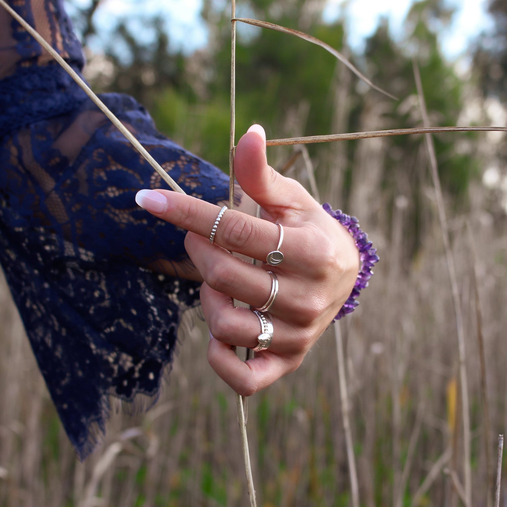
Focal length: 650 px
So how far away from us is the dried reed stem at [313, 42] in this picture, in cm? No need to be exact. 32 centimetres.
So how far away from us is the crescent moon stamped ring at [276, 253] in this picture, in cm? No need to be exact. 31 centimetres.
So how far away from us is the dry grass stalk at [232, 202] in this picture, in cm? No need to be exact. 32 centimetres.
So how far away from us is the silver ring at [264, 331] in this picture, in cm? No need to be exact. 32 centimetres.
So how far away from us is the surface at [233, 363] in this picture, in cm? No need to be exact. 32 centimetres.
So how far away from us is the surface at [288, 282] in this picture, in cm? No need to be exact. 32 centimetres.
